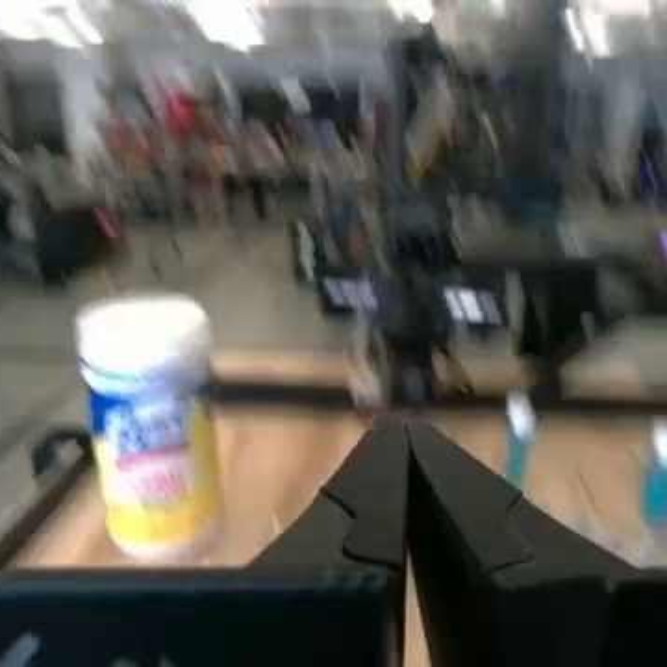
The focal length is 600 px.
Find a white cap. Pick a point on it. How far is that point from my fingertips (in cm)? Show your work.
Where the fingertips would meet: at (403, 444), depth ≈ 11.0 cm
White cap: at (143, 332), depth ≈ 45.4 cm
Ahead = object depth − fingertip depth = 45.4 − 11.0 = 34.4 cm
Right of the fingertips ≈ -16.5 cm
Down from the fingertips ≈ -2.4 cm
Straight-line distance = √(ahead² + right² + down²) = √(34.4² + (-16.5)² + (-2.4)²) = 38.2 cm
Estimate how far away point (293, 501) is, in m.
0.521
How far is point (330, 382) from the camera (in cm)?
68.3
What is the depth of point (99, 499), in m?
0.527
